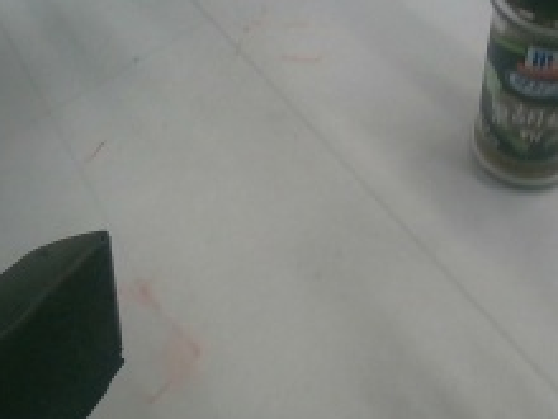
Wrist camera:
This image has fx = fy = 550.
Operator: Depth estimate for pixel (381, 250), please.
A) 19.9 cm
B) 35.3 cm
Robot: A
Operator: Which of these is closer to the viewer: pixel (120, 242) or pixel (239, 341)?
A) pixel (120, 242)
B) pixel (239, 341)
Robot: B
Operator: From the camera's point of view, is pixel (183, 26) more than 20 cm away?
A) No
B) Yes
Robot: B
Operator: Of the two, pixel (549, 13) and pixel (336, 130), which is closest to the camera?
A) pixel (549, 13)
B) pixel (336, 130)
Robot: A
Operator: If I'm looking through this camera, how far away is pixel (318, 130)?
A) 10.6 cm
B) 23.4 cm
C) 15.8 cm
D) 34.7 cm
Robot: B
